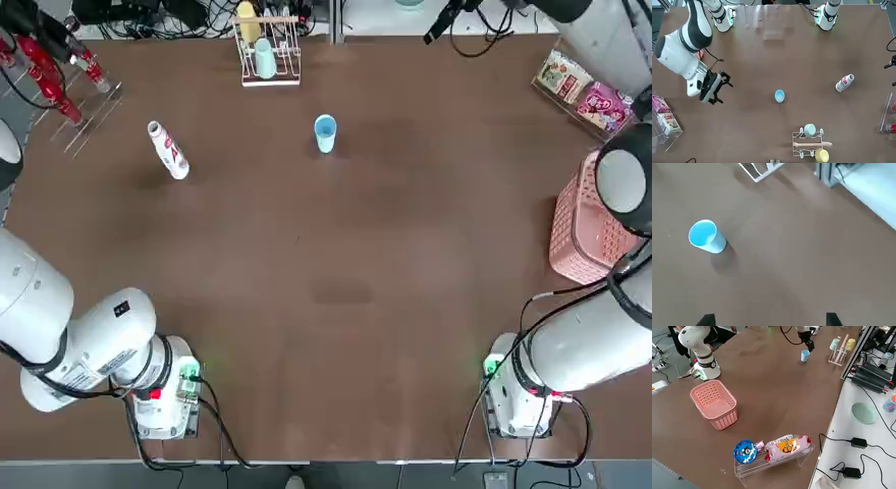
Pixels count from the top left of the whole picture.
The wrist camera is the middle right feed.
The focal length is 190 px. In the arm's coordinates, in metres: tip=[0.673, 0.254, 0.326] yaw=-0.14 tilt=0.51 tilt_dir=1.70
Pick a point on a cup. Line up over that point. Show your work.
Cup: pixel (707, 236)
Spot straight below the gripper: (800, 319)
Offset right in the image ≈ -0.252 m
Offset up in the image ≈ 0.223 m
Image right, in the arm's axes = (cos(yaw), sin(yaw)) = (cos(-0.14), sin(-0.14)) = (0.990, -0.140)
Image up, in the arm's axes = (-sin(yaw), cos(yaw)) = (0.140, 0.990)
Move = offset right × image right + offset up × image up = -0.252 × (0.990, -0.140) + 0.223 × (0.140, 0.990) = (-0.218, 0.256) m
Goal = tip + move = (0.673, 0.254) + (-0.218, 0.256) = (0.455, 0.510) m
Length of the move = √((-0.218)² + 0.256²) = 0.336 m
Lined up before moving (within 0.02 m)? 0.336 ≥ 0.02, so no
